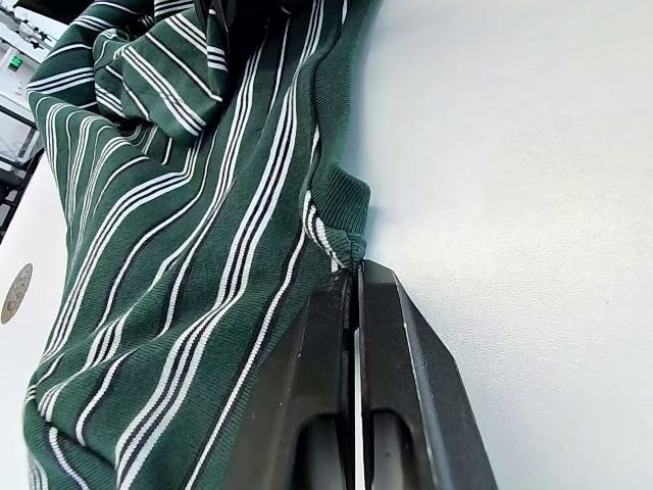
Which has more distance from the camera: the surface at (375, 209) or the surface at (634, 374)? The surface at (375, 209).
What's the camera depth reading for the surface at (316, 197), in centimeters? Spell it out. Eleven centimetres.
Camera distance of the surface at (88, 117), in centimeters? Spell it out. Twenty-three centimetres.
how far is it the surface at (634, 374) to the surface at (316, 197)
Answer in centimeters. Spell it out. Ten centimetres.
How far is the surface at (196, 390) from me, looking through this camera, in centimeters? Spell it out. Eleven centimetres.
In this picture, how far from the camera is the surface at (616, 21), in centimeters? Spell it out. Eleven centimetres.
